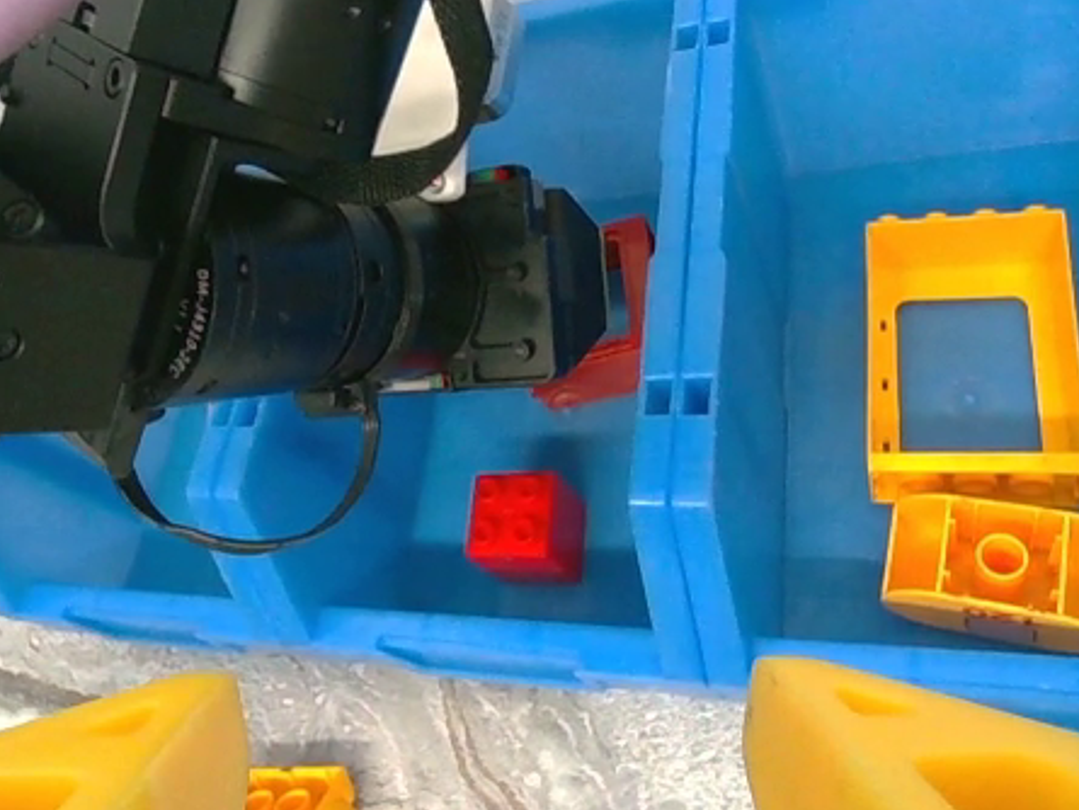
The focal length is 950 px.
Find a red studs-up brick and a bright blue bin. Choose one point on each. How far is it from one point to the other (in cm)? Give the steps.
Red studs-up brick: at (524, 517), depth ≈ 34.0 cm
Bright blue bin: at (1031, 47), depth ≈ 32.4 cm
Difference in the image plane ≈ 24.0 cm
Depth difference = 34.0 - 32.4 = 1.6 cm
Total distance = √(difference in the image plane² + depth difference²) = √(24.0² + 1.6²) = 24.1 cm
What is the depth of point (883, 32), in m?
0.331
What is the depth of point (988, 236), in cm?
33.3
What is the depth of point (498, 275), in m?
0.280
